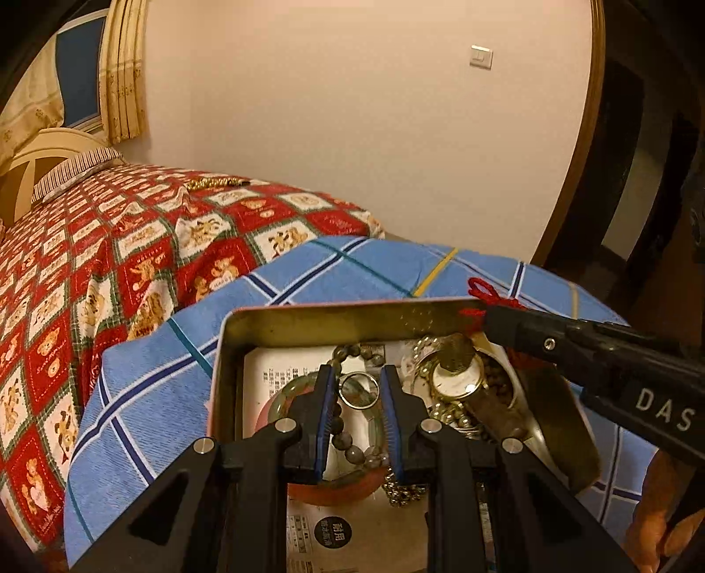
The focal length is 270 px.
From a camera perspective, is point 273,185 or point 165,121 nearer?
point 273,185

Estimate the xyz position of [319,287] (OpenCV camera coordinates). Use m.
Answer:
(-0.029, -0.013, 0.219)

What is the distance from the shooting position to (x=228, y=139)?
142.5 centimetres

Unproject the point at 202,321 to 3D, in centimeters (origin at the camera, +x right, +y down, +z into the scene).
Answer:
(-11.4, 1.3, 17.8)

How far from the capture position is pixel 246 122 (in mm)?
1283

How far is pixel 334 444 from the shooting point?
0.115 m

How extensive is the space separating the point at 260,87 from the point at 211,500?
1.719 m

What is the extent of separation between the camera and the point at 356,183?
124.5cm

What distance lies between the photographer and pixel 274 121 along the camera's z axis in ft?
3.970

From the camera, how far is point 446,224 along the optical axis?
45.34 inches

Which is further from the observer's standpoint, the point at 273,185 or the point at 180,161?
the point at 180,161

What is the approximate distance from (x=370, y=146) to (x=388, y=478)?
1.261 m

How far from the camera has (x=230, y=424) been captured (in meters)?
0.121

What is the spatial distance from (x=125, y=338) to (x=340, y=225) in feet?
0.990

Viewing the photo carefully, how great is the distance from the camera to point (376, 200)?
1.250m

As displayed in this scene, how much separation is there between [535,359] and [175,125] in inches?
93.16

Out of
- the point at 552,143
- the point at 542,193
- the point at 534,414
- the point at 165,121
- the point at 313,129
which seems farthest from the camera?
the point at 165,121
